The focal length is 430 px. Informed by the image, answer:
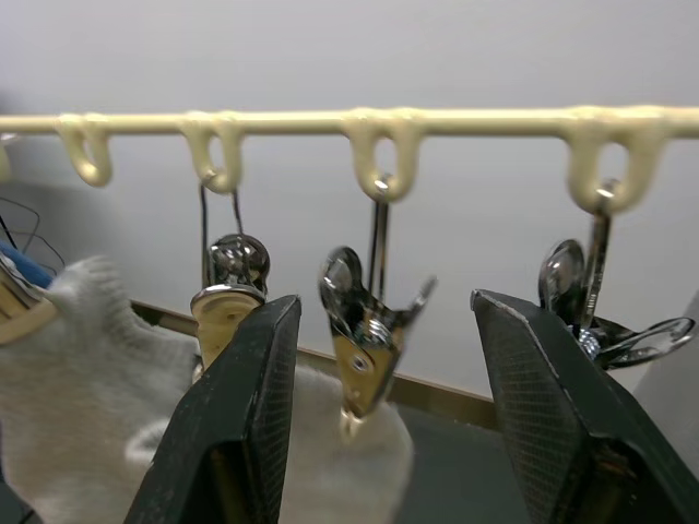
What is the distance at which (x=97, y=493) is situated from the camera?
0.568 feet

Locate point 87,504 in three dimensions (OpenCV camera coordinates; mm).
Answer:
(-108, 102, 174)

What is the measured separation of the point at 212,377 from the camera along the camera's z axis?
70 millimetres

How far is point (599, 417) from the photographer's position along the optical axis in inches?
2.39

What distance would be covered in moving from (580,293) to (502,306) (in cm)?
6.2

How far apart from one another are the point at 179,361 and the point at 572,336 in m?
0.14

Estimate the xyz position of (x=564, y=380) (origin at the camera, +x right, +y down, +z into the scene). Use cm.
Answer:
(3.3, 1.9, 6.6)

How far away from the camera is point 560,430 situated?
2.56 inches

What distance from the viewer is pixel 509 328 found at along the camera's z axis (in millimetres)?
86

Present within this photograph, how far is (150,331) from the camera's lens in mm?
166

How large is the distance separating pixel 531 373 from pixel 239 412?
5.0 centimetres

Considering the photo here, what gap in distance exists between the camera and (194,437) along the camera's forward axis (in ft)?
0.20

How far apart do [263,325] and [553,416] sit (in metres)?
0.05

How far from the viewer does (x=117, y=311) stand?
0.537 ft

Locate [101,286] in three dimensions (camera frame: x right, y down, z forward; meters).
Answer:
(-0.092, 0.010, 0.156)

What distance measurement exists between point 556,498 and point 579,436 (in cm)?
1.5

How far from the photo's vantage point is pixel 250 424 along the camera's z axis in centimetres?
6.2

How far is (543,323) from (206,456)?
0.06 metres
